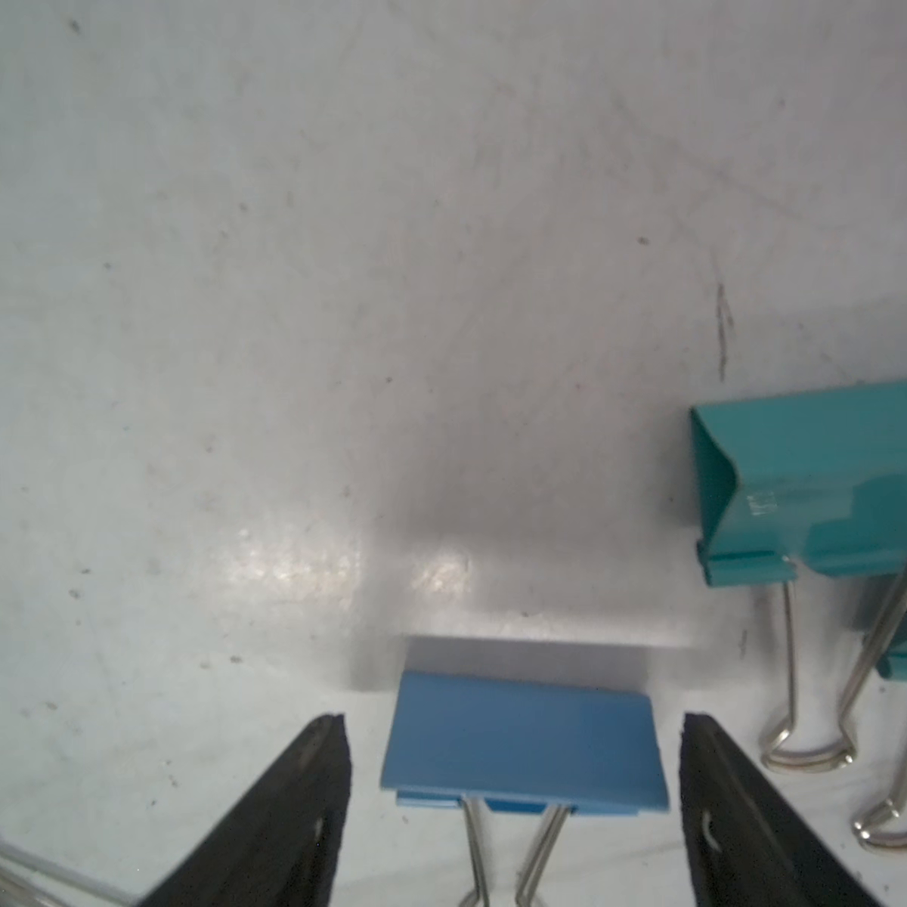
> how far away is the light-blue binder clip at (x=524, y=745) from the camera in this shot
In mm, please. Digits only.
93
